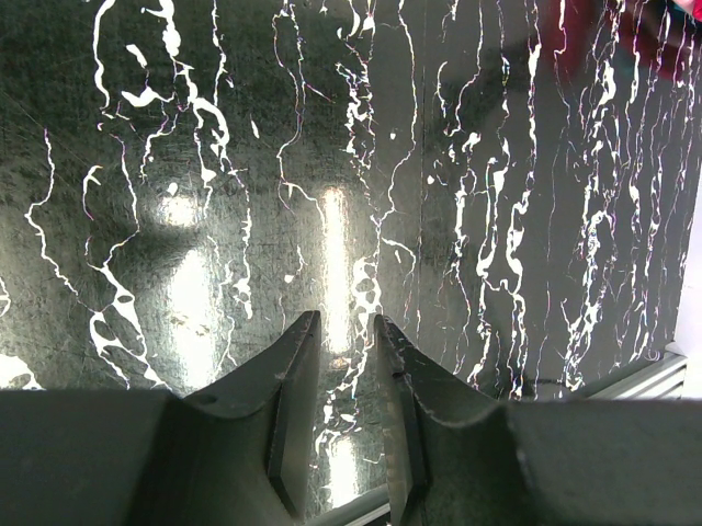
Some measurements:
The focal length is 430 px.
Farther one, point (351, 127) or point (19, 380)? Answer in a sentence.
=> Point (351, 127) sits farther back.
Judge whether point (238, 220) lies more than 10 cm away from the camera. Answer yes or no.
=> Yes
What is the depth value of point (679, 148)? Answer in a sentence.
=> It's 54.5 cm away.
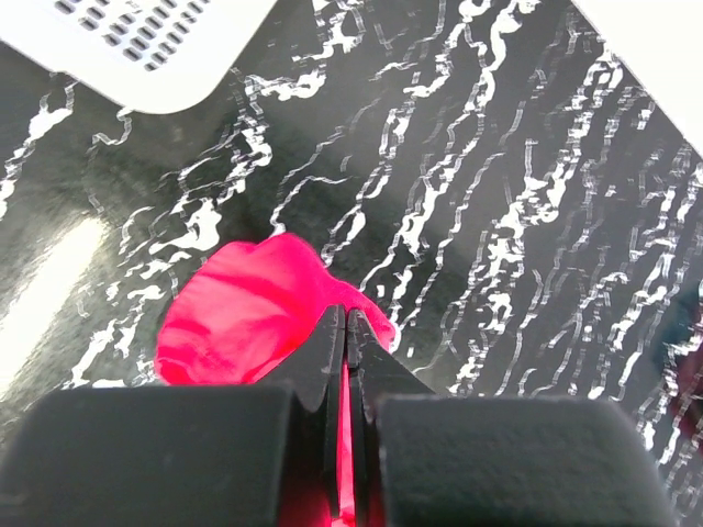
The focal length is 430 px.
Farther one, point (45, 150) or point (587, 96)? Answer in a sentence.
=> Point (587, 96) sits farther back.
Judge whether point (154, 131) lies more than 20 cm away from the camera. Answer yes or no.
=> Yes
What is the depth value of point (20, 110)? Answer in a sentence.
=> It's 28.6 cm away.
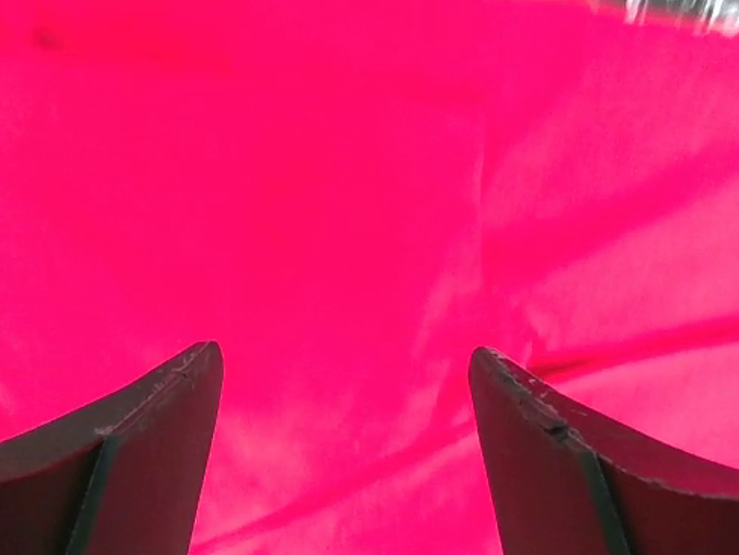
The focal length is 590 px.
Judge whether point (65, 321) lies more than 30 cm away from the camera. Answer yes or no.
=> No
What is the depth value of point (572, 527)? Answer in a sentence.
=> It's 8.5 cm away.
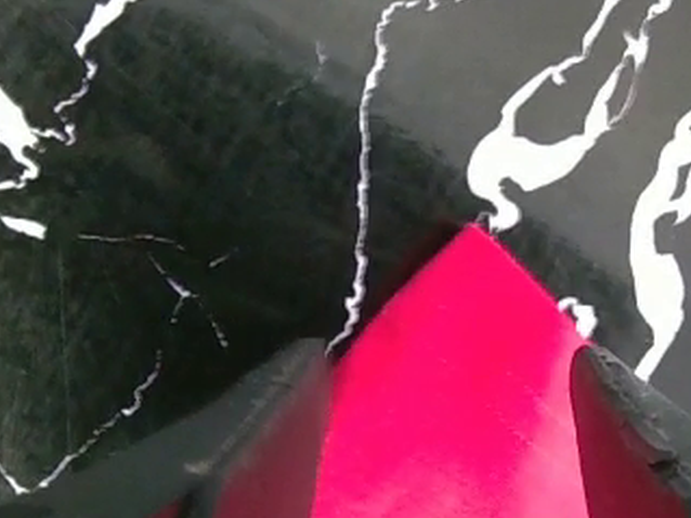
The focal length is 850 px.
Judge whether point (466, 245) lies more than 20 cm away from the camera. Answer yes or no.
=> No
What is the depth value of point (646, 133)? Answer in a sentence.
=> It's 16.7 cm away.
